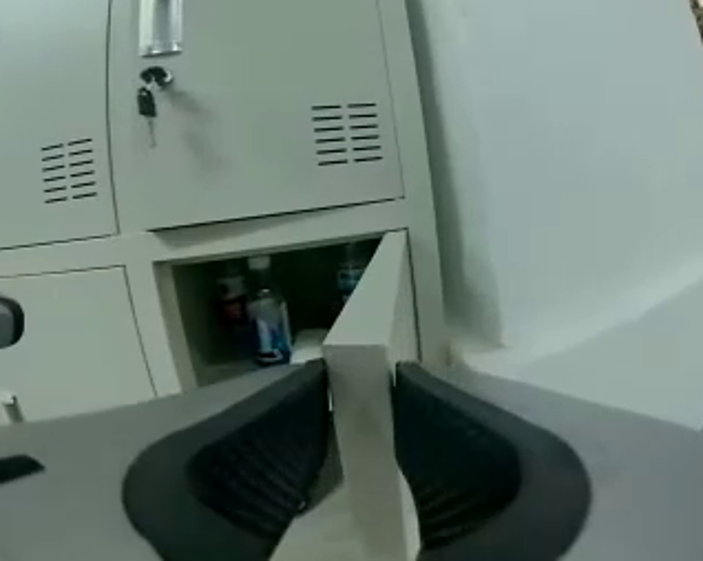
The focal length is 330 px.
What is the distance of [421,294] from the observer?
363mm

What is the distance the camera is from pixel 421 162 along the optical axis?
32.8 cm

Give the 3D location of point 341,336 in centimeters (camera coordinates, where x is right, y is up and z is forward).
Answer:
(-0.4, -2.0, 12.3)

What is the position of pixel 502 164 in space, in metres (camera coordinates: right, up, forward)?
(0.150, 0.108, 0.295)

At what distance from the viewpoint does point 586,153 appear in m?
0.31

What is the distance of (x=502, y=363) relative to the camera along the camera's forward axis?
1.112ft

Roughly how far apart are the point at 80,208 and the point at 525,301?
1.553ft

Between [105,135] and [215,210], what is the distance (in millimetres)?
144

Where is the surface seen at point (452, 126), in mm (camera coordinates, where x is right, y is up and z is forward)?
(106, 156, 312)

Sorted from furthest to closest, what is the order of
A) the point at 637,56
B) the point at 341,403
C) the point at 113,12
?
1. the point at 637,56
2. the point at 113,12
3. the point at 341,403

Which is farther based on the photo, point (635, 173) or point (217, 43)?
point (635, 173)

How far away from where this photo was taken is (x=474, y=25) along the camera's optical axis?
0.25 m

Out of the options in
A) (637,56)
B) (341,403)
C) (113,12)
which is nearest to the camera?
(341,403)

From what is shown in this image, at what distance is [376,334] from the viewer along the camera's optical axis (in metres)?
0.12

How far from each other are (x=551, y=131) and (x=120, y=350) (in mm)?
516

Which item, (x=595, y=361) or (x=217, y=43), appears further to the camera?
(x=595, y=361)

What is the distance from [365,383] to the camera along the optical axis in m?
0.12

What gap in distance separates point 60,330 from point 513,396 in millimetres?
429

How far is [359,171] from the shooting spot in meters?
0.32

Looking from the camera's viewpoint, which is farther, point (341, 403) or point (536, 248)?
point (536, 248)

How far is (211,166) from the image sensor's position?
0.28 meters

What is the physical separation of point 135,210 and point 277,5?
255 millimetres

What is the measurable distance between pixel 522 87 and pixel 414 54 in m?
0.14
